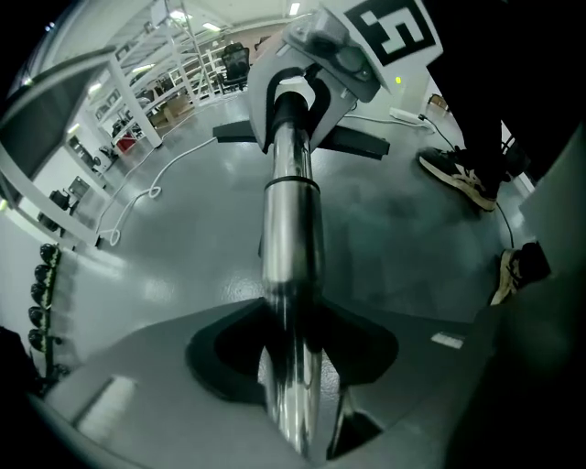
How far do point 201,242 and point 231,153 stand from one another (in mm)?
295

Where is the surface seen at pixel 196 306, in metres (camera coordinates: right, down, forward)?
(-0.162, 0.126, 0.188)

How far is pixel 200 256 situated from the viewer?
0.753 ft

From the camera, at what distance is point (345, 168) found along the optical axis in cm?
30.3

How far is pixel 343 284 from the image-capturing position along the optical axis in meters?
0.192

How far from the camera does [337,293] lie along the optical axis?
187mm

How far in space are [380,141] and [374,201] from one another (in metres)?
0.130

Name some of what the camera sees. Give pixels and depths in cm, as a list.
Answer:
- chrome wand (291, 229): 8.5 cm

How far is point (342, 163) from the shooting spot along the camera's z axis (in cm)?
31.1

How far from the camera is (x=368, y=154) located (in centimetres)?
16.6

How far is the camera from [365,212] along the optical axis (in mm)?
244

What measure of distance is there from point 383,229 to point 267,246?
22.9cm

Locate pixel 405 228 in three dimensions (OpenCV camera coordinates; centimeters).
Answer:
(21.6, -0.6, 22.1)

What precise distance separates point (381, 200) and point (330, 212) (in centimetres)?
11.6

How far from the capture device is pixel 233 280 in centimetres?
20.6

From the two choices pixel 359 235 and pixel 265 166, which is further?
pixel 265 166

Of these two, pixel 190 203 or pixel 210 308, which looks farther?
pixel 190 203
